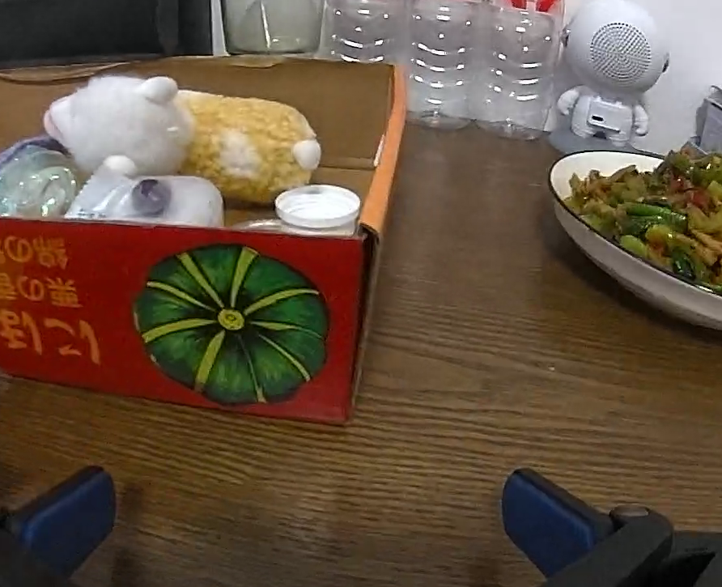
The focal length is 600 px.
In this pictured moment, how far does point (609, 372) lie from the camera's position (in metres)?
0.229

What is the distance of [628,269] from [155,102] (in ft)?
0.717

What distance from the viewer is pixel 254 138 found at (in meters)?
0.287

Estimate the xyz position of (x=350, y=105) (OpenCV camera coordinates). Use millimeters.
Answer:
(-5, -115, 355)

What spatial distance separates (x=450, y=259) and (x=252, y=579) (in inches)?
7.57

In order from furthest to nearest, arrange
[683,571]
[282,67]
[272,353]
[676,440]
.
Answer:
[282,67], [676,440], [272,353], [683,571]

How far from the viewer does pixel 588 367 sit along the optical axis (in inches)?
9.11

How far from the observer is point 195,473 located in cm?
17.4

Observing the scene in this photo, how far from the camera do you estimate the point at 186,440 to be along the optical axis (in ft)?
0.607

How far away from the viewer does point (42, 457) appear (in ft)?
0.559

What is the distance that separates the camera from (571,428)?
20.2 cm

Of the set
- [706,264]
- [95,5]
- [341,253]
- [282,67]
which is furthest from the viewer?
[95,5]

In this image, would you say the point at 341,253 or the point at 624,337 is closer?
the point at 341,253

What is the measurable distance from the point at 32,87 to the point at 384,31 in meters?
0.269

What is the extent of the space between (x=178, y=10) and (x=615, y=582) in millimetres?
478

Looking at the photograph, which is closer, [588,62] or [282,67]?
[282,67]

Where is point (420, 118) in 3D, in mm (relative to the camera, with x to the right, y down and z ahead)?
(51, -146, 488)

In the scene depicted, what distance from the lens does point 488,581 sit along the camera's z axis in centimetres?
15.0

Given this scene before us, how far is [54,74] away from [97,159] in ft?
0.577

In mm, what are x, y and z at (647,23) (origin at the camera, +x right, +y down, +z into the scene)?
(222, -208, 393)

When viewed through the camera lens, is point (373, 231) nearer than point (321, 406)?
Yes

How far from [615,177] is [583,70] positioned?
0.166 metres

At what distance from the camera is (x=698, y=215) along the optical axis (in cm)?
24.6
